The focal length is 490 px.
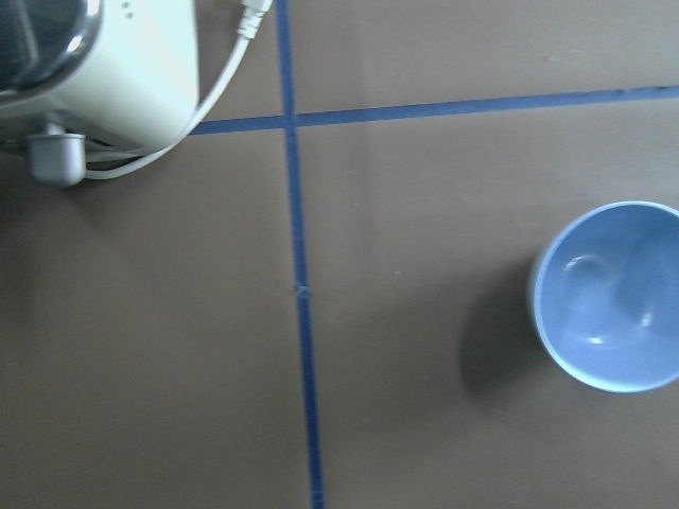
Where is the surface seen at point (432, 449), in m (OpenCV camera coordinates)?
(0.074, 0.154, 0.397)

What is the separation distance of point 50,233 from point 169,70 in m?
0.179

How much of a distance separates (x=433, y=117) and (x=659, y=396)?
0.291 metres

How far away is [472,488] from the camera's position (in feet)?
1.307

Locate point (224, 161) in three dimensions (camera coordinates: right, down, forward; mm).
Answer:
(-90, -75, 384)

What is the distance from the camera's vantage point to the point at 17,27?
0.667 ft

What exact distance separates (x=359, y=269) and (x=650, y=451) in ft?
0.922

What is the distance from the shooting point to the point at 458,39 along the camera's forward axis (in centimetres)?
38.3

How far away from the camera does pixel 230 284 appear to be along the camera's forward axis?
1.275 feet

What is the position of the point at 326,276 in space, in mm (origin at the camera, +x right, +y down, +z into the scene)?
(-11, 15, 390)

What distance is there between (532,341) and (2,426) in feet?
1.401

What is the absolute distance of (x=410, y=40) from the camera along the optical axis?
15.06 inches

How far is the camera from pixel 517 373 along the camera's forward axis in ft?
1.299

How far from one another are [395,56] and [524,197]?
150mm

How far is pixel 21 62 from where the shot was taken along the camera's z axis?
0.206 metres

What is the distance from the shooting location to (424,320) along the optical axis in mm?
392

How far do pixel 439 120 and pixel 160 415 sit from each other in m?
0.320

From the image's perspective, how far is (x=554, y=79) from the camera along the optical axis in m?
0.386
